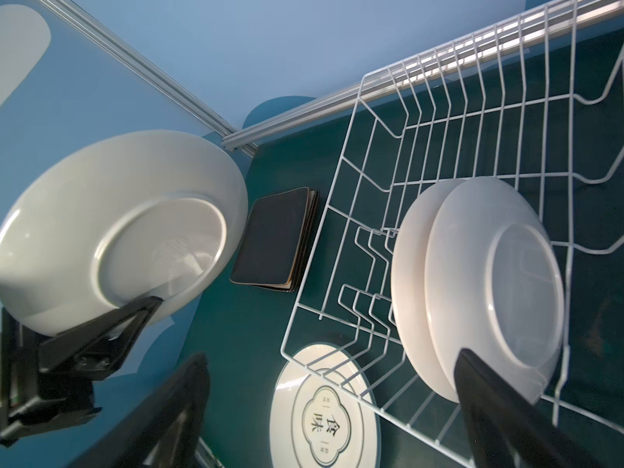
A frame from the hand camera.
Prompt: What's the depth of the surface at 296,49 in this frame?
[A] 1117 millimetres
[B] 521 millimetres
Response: [B] 521 millimetres

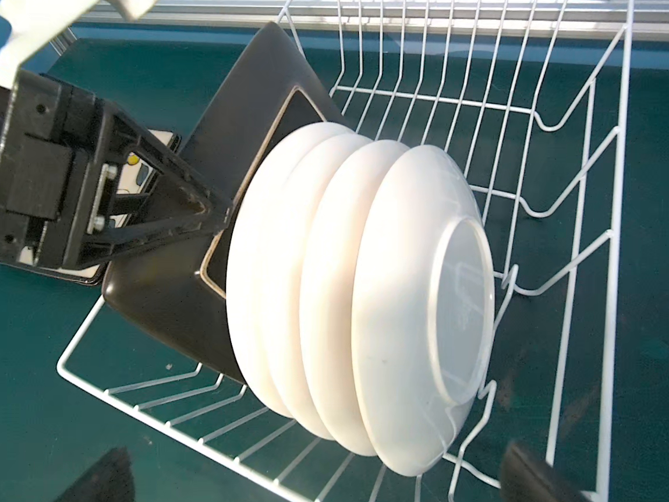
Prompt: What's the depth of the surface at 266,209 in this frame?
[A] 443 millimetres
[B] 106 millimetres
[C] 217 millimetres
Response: [C] 217 millimetres

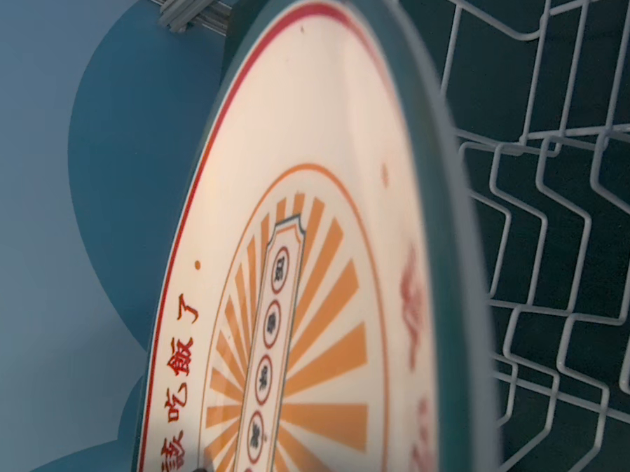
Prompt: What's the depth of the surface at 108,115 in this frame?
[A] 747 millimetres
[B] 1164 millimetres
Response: [A] 747 millimetres

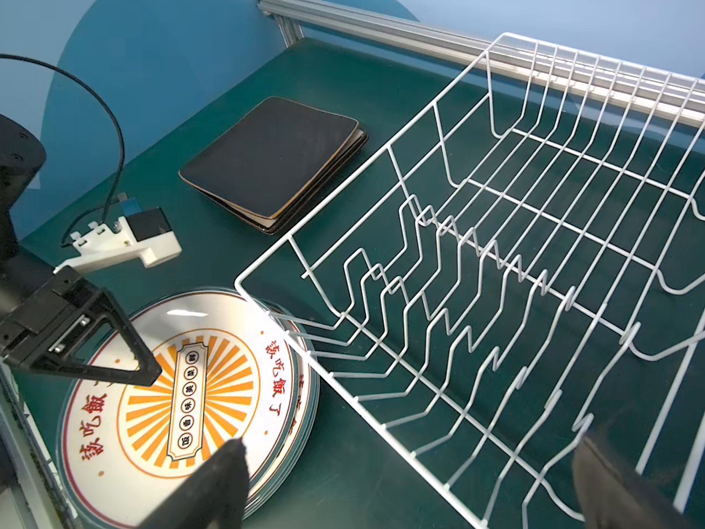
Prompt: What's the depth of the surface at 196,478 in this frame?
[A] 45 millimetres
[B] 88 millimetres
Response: [B] 88 millimetres

